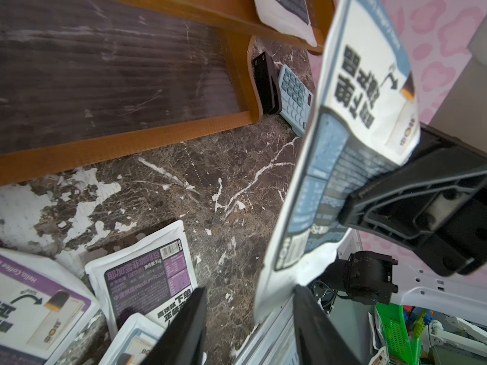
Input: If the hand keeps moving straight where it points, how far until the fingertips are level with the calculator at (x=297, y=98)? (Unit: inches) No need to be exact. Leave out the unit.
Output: 17
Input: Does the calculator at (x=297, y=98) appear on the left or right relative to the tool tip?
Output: right
